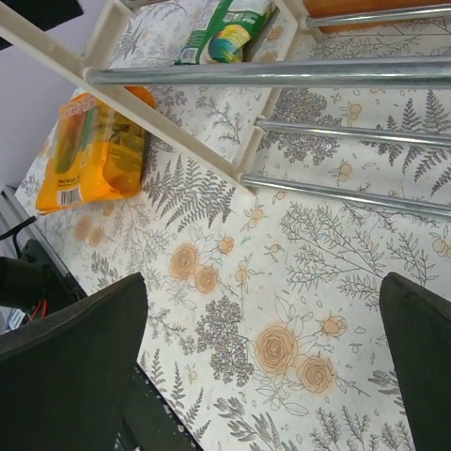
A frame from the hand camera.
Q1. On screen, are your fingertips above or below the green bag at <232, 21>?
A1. In the picture, the fingertips are below the green bag at <232, 21>.

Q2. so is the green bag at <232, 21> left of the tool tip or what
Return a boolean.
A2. true

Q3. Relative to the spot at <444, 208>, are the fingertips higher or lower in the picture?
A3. In the picture, the fingertips appear lower than the spot at <444, 208>.

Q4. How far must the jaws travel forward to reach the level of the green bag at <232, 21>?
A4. I'd say 40.1 centimetres.

